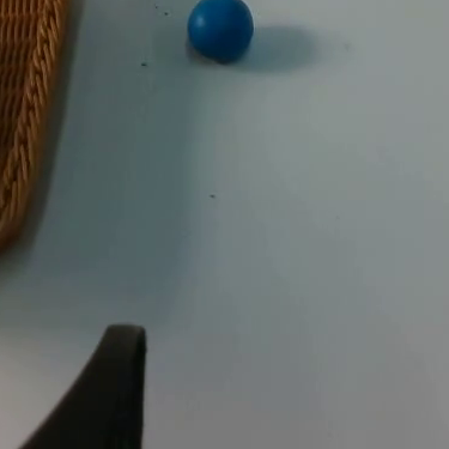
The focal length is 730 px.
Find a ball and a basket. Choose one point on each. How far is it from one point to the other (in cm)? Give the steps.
Ball: pixel (219, 26), depth ≈ 46.8 cm
Basket: pixel (50, 55), depth ≈ 46.7 cm
Gap in the image plane ≈ 10.9 cm
Depth gap = 46.8 - 46.7 = 0.1 cm
Straight-line distance = √(gap in the image plane² + depth gap²) = √(10.9² + 0.1²) = 10.9 cm
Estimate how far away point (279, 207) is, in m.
0.43
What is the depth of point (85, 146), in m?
0.48
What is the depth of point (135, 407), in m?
0.10
